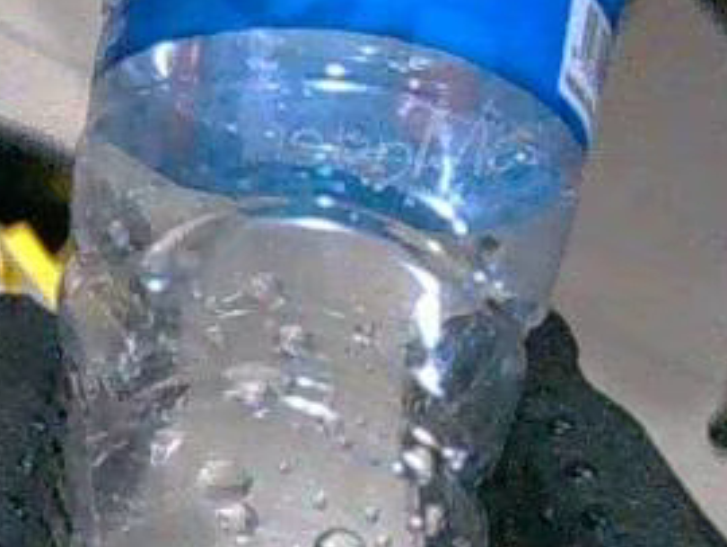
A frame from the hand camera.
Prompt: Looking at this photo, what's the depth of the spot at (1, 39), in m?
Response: The spot at (1, 39) sits about 0.839 m away.

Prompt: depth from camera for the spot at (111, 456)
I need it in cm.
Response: 8.3 cm or so.

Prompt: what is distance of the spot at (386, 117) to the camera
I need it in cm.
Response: Roughly 8.2 cm.

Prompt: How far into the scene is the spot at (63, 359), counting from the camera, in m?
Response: Depth: 0.085 m.

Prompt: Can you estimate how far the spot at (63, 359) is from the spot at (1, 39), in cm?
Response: The distance is about 82.3 cm.

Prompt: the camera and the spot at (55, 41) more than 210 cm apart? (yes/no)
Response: No

